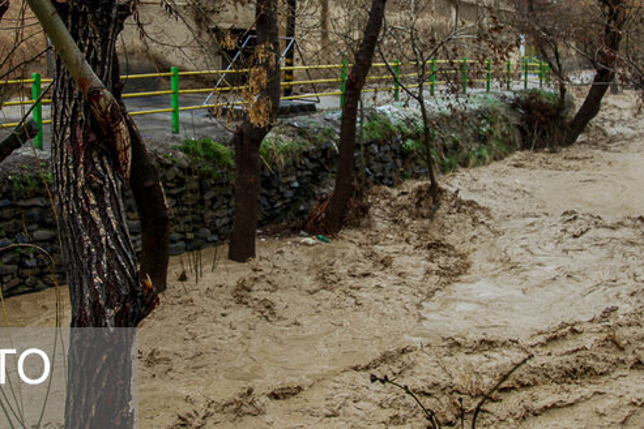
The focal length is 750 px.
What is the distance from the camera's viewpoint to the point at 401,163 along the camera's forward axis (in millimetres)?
12879

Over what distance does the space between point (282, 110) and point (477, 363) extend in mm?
6560

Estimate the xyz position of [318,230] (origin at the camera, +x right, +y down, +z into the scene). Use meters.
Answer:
(-0.05, 0.20, 10.33)

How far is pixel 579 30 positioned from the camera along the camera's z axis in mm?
17260

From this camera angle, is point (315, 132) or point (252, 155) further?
point (315, 132)

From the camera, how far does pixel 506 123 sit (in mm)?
16817

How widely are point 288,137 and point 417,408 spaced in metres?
5.97

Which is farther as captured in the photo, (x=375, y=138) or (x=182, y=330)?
(x=375, y=138)

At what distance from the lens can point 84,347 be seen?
3.09 metres

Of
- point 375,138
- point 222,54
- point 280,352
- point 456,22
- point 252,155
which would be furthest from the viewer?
point 456,22

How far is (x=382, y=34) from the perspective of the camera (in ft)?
43.6

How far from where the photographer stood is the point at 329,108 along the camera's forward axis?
13.0m

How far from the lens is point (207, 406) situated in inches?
229

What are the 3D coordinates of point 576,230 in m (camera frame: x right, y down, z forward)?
(3.64, 0.21, 10.80)

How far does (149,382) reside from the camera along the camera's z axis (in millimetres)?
6258

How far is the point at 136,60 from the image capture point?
1503 cm

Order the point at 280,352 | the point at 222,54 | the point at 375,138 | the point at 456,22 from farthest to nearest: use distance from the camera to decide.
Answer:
the point at 456,22, the point at 375,138, the point at 222,54, the point at 280,352

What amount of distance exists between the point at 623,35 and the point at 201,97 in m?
9.26

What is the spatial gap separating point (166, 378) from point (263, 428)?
1.17m

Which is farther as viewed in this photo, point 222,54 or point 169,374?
point 222,54

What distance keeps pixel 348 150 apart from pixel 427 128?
2041 mm

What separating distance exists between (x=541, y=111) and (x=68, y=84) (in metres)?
16.2

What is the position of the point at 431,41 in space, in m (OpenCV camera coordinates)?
(1.82, -2.88, 12.25)
